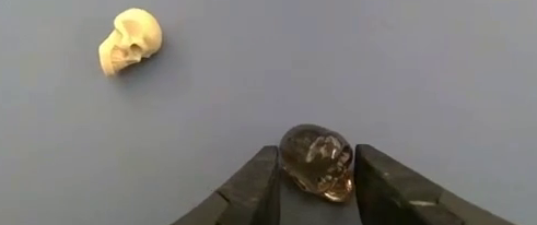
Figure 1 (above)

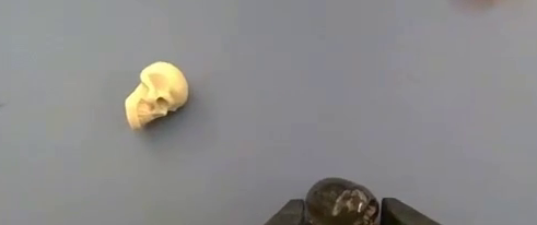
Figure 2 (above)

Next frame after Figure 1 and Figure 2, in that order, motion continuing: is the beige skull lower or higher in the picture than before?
Lower.
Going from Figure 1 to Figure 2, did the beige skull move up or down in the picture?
Down.
